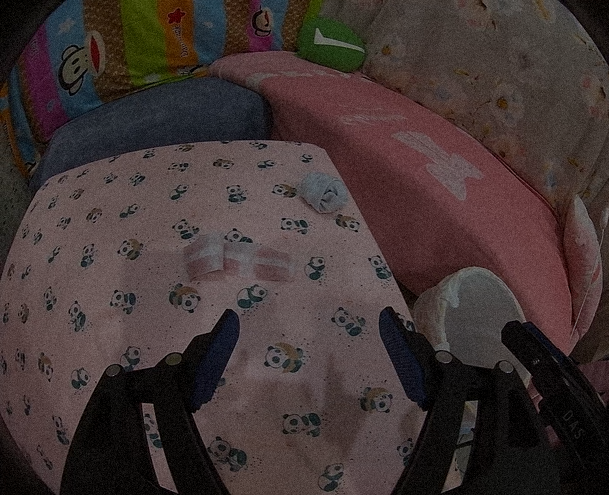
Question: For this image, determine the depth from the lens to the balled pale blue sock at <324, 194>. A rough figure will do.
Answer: I'd estimate 30 centimeters.

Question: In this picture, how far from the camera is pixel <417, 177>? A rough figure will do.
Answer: That's 39 centimeters.

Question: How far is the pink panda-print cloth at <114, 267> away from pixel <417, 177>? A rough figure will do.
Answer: Roughly 49 centimeters.

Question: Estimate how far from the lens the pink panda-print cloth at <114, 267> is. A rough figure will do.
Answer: Estimated at 20 centimeters.

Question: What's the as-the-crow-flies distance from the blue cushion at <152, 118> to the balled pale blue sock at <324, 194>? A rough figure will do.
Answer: Looks like 51 centimeters.

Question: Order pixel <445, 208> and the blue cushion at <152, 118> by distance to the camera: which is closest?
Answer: Pixel <445, 208> is closer.

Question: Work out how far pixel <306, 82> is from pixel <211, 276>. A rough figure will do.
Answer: I'd say 66 centimeters.

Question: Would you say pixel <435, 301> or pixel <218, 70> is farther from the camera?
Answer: Probably pixel <218, 70>.

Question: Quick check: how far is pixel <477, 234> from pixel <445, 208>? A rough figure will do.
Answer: Somewhere around 8 centimeters.

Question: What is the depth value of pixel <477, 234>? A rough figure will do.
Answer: It's 34 centimeters away.

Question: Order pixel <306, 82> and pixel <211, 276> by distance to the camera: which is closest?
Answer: pixel <211, 276>

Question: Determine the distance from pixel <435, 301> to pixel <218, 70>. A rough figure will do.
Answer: They're about 101 centimeters apart.

